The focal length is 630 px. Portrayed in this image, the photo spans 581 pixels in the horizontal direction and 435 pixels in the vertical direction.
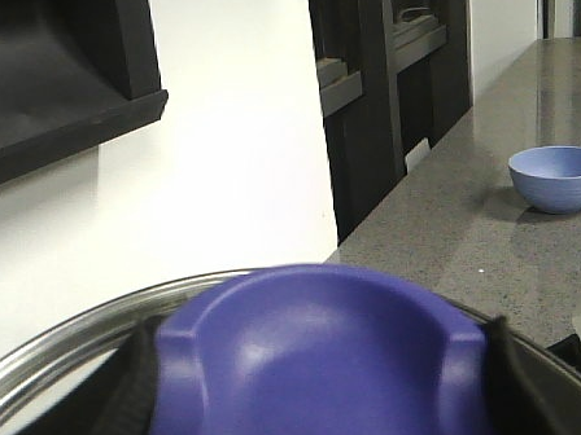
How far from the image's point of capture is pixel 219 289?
107 millimetres

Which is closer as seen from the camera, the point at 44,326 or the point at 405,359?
the point at 405,359

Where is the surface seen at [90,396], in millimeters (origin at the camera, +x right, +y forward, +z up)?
(-24, 80, -22)

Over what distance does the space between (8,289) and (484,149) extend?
1.004 metres

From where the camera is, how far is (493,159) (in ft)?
3.921

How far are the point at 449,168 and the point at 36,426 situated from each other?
116.0cm

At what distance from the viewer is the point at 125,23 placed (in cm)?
44.5

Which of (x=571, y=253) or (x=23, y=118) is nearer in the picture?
(x=23, y=118)

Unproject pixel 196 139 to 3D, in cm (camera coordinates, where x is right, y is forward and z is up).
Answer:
(-9.2, 62.8, 7.7)

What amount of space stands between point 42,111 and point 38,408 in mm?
268

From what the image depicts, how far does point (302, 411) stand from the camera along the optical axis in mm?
100

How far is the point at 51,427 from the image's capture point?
7.4 cm

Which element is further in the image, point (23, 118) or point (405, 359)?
point (23, 118)

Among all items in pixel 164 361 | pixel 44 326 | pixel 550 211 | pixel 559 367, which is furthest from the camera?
pixel 550 211

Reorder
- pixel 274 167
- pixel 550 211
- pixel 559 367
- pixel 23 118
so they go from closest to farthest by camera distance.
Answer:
1. pixel 559 367
2. pixel 23 118
3. pixel 274 167
4. pixel 550 211

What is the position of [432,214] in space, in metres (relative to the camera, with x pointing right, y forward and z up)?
(0.225, 0.998, 0.005)

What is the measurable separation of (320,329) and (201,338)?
2.2 cm

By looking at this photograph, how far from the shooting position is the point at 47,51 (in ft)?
1.436

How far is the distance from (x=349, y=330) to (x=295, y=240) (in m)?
0.713

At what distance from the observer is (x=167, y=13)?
574mm

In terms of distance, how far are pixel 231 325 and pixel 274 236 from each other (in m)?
0.671

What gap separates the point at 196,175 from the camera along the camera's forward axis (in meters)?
0.634

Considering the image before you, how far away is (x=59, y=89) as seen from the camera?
43.0 cm
